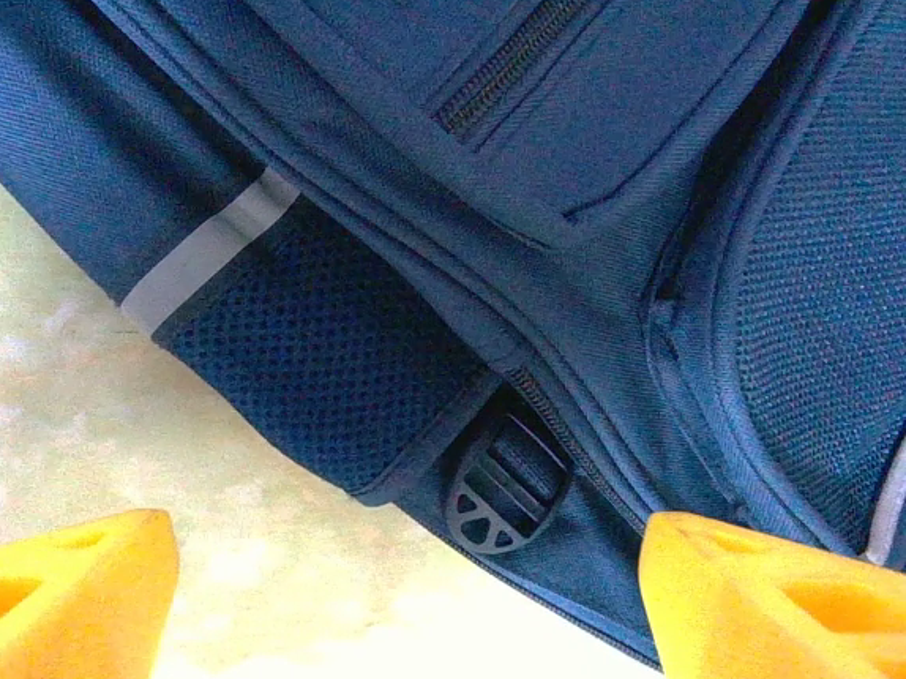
Distance from the claw tips to the black strap buckle at column 502, row 487 is estimated at 7.7 cm.
